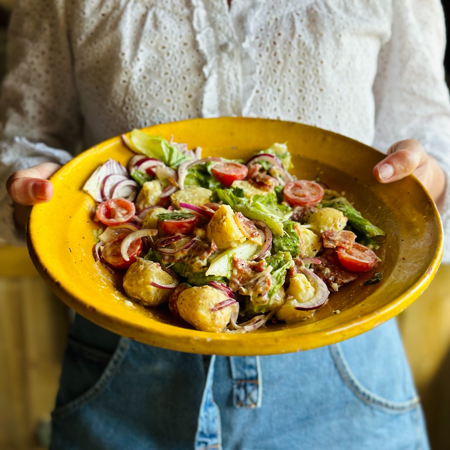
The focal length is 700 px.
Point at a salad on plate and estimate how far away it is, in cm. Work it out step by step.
Position in the image: (225, 235)
Endpoints: (83, 188), (380, 273)
Size in pixels = √((380 − 83)² + (273 − 188)²) = 309 px
Actual size ≈ 28.2 cm
Depth = focal length × actual size ÷ size in pixels = 700 × 28.2 ÷ 309 = 63.9 cm
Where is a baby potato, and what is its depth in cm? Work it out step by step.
Position in the image: (202, 308)
Endpoints: (178, 296), (229, 319)
Size in pixels = √((229 − 178)² + (319 − 296)²) = 56 px
Actual size ≈ 4.5 cm
Depth = focal length × actual size ÷ size in pixels = 700 × 4.5 ÷ 56 = 56.2 cm
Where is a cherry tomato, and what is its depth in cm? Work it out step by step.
Position in the image: (180, 225)
Endpoints: (162, 228), (200, 220)
Size in pixels = √((200 − 162)² + (228 − 220)²) = 39 px
Actual size ≈ 3.6 cm
Depth = focal length × actual size ÷ size in pixels = 700 × 3.6 ÷ 39 = 64.6 cm
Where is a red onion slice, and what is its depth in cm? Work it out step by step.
Position in the image: (100, 177)
Endpoints: (86, 193), (119, 162)
Size in pixels = √((119 − 86)² + (193 − 162)²) = 45 px
Actual size ≈ 4.4 cm
Depth = focal length × actual size ÷ size in pixels = 700 × 4.4 ÷ 45 = 68.4 cm
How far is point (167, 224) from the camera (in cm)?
62.9
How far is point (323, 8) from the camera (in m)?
0.755
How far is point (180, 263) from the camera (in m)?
0.614
